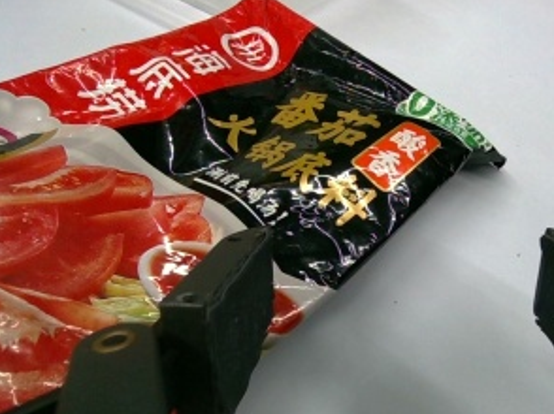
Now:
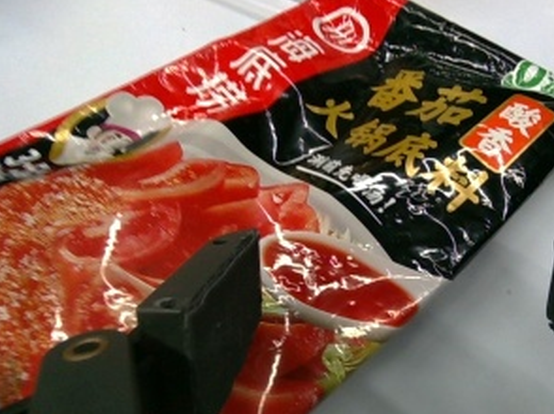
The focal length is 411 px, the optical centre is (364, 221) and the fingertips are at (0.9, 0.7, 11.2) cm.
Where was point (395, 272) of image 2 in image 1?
[282, 281]
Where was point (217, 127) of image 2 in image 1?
[110, 133]
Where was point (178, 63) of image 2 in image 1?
[70, 64]
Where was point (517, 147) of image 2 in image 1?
[403, 169]
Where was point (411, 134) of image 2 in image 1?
[308, 152]
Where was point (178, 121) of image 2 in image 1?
[65, 125]
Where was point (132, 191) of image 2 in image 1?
[2, 195]
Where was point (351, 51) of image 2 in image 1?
[259, 69]
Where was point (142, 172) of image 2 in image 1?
[15, 175]
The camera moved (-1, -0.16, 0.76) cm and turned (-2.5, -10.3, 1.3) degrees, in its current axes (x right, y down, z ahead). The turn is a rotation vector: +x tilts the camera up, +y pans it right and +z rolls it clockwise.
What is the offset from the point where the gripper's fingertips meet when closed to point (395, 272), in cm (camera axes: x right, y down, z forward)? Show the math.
Same point in image 1: (282, 281)
Lens distortion: small
Without the rotation = (282, 281) rotated by (2.5, 10.3, -1.3) degrees = (358, 263)
Disparity in x = 358 - 395 = -37 px
Pixels from centre = 358 - 364 = -6 px
Depth = (focal length × move right - pixels from centre × move ahead) / disparity = (411 × (-1) - (-6) × 0.76) / (-37) = (-411 - (-4.56)) / (-37) = -406.44 / (-37) = 11.0 cm
Right of the camera = (x - centre x) × depth / focal length = (395 - 364) × 11.0 / 411 = 0.8 cm
Down from the camera = (y - centre y) × depth / focal length = (272 - 221) × 11.0 / 411 = 1.4 cm
Offset = (right, down, depth) - fingertips = (0.8, 1.4, 11.0) - (0.9, 0.7, 11.2) = (-0.1, 0.7, -0.2) cm
Would closing now pinch that exact spot? yes
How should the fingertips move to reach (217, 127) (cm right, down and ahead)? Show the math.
Same point in image 1: (110, 133)
Lens distortion: small, but the point shifts too little to triangulate reliably
Depth by eye ≈ 14.6 cm
Right of the camera = (x - centre x) × depth / focal length = (217 - 364) × 14.6 / 411 = -5.2 cm
Down from the camera = (y - centre y) × depth / focal length = (127 - 221) × 14.6 / 411 = -3.3 cm
Offset = (right, down, depth) - fingertips = (-5.2, -3.3, 14.6) - (0.9, 0.7, 11.2) = (-6.1, -4.0, 3.4) cm
Would closing now pinch that exact spot? no
